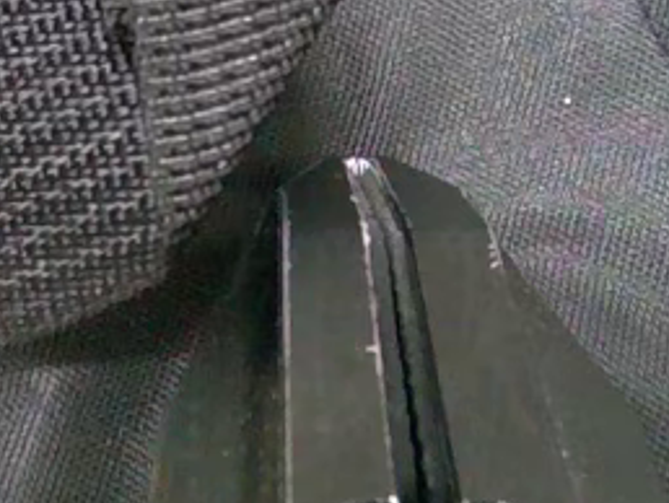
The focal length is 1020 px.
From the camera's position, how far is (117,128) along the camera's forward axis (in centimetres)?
8.0

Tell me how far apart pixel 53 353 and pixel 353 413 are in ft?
0.125

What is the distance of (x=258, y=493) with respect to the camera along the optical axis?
0.064m

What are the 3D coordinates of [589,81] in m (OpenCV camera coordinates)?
(0.026, -0.017, 0.103)

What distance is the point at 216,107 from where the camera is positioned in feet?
0.261

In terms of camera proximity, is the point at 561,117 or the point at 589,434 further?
the point at 561,117

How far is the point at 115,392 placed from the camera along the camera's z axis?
0.310 ft

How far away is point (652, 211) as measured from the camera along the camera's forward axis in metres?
0.101

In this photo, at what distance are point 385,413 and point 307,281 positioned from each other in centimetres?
1.2

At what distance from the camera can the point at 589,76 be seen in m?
0.103

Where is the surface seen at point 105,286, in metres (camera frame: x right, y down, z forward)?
(-0.019, 0.003, 0.083)

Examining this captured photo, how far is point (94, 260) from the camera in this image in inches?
3.26

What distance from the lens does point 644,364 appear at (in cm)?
9.9

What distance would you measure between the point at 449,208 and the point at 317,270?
0.013 m

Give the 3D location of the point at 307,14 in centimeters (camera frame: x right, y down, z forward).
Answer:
(-0.2, -2.0, 8.3)

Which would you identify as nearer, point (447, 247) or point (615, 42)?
point (447, 247)

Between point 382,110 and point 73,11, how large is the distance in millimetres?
33

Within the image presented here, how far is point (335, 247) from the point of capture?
0.077 meters

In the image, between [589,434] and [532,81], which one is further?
[532,81]

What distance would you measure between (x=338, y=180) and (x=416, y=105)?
0.085ft
